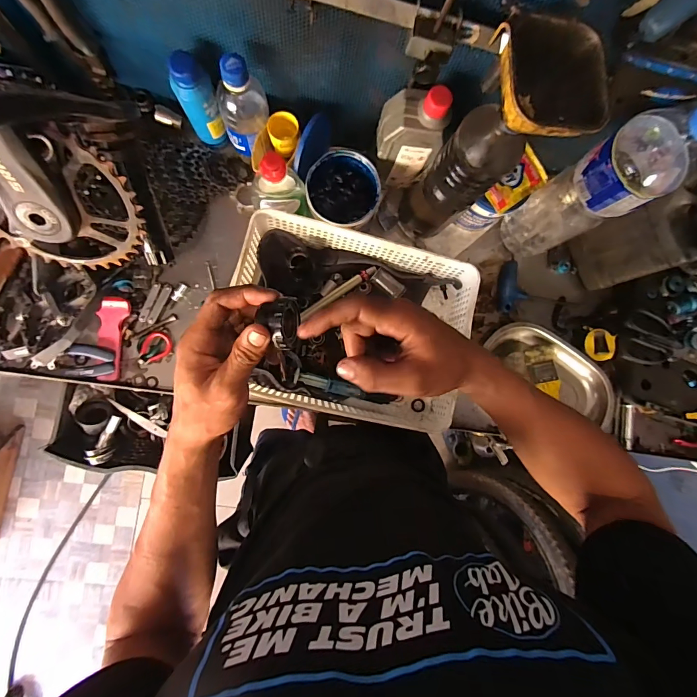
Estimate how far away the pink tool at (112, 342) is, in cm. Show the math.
Edges: (116, 297), (101, 381)
Real size across the view ≈ 12.2 cm
Size in the image = sqrt((116 - 101)^2 + (381 - 297)^2) = 85 px
Focal length ≈ 370 px
Distance from the camera = focal length * real size / size in the image = 370 * 12.2 / 85 = 53.1 cm
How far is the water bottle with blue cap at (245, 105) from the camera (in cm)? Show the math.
Edges: (219, 60), (251, 157)
Real size across the view ≈ 13.5 cm
Size in the image = sqrt((251 - 219)^2 + (157 - 60)^2) = 102 px
Distance from the camera = focal length * real size / size in the image = 370 * 13.5 / 102 = 49.0 cm
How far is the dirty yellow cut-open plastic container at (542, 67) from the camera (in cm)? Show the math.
Edges: (549, 14), (549, 137)
Real size across the view ≈ 10.5 cm
Size in the image = 137 - 14 = 123 px
Distance from the camera = focal length * real size / size in the image = 370 * 10.5 / 123 = 31.6 cm
